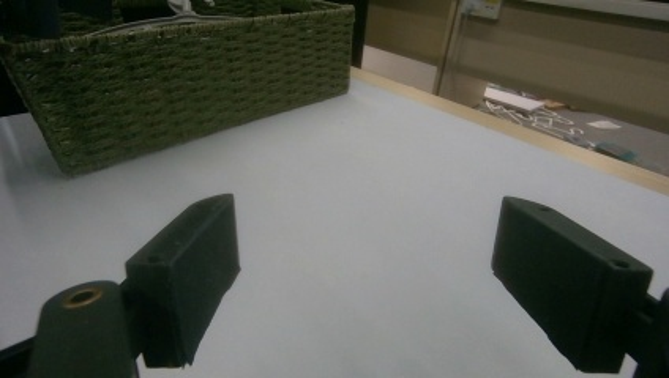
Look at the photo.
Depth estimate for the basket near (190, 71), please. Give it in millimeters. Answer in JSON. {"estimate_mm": 354}
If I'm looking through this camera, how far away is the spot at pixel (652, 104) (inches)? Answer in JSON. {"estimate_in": 49.6}
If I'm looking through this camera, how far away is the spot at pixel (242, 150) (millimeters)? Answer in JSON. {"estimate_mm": 379}
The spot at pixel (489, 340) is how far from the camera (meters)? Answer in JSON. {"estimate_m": 0.209}
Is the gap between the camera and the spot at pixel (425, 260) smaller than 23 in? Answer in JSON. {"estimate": true}
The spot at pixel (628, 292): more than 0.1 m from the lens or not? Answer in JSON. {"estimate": false}
